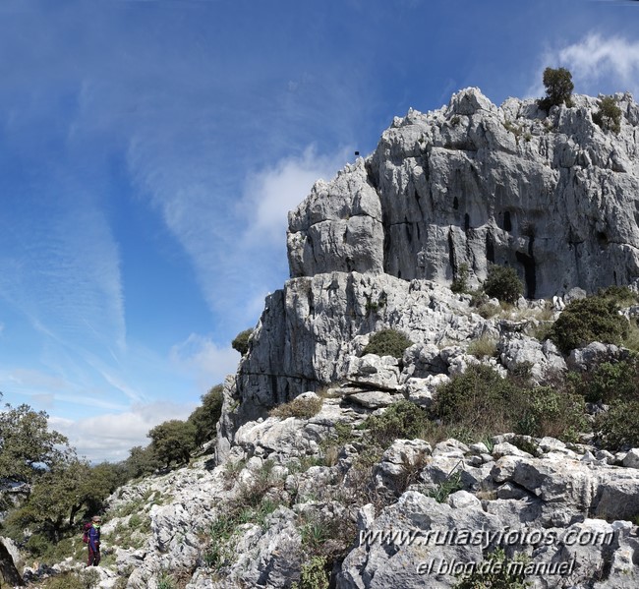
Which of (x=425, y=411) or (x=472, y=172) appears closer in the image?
(x=425, y=411)

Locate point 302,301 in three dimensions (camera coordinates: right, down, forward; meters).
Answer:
(-1.75, 0.70, 45.09)

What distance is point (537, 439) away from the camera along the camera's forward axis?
8.31 metres

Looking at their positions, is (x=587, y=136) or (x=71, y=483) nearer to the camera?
(x=71, y=483)

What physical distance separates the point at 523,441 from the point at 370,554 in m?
3.55

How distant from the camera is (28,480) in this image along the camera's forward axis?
19188 millimetres

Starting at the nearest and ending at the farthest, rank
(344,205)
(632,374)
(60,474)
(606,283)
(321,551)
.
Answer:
(321,551), (632,374), (60,474), (606,283), (344,205)

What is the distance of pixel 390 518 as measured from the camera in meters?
5.95

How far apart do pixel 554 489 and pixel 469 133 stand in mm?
48072

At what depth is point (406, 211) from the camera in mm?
47906

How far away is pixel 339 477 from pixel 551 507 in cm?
422

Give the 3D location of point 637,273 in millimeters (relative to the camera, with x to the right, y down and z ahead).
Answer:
(27852, -1808, 38844)

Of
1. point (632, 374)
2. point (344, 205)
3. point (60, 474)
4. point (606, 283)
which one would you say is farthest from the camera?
point (344, 205)

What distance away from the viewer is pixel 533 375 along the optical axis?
13250 millimetres

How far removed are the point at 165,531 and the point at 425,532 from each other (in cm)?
672

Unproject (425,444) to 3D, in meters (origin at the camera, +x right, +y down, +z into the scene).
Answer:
(1.88, 2.68, 7.91)

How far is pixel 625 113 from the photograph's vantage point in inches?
1907

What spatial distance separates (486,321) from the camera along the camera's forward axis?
25.4 metres

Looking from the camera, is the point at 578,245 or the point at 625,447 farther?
the point at 578,245

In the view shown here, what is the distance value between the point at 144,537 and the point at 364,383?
41.0 feet

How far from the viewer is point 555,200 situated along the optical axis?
4425 cm

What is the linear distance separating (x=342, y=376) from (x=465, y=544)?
12777 mm

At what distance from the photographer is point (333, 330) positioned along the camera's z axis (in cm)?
4219
